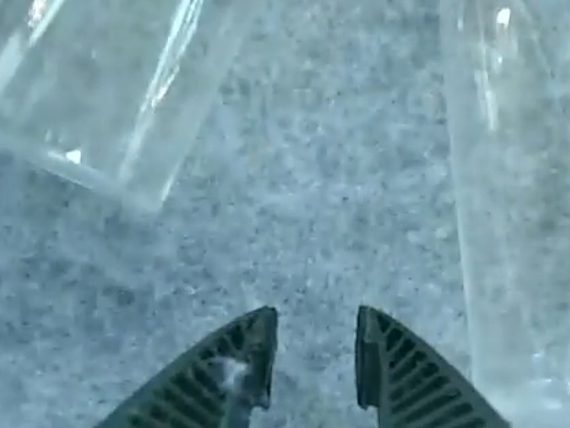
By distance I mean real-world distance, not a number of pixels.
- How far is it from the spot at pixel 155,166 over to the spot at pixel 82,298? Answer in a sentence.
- The straight-line distance between the spot at pixel 155,166 and the spot at pixel 82,298 is 3.2 cm.
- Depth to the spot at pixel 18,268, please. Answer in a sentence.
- As far as I can tell, the spot at pixel 18,268 is 13.5 cm from the camera.
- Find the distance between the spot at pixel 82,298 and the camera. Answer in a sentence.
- The camera is separated from the spot at pixel 82,298 by 13.5 cm.
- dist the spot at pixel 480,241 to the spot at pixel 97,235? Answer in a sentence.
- Going straight from the spot at pixel 480,241 to the spot at pixel 97,235 covers 8.4 cm.
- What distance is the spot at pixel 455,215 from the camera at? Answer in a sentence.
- As far as I can tell, the spot at pixel 455,215 is 13.6 cm from the camera.
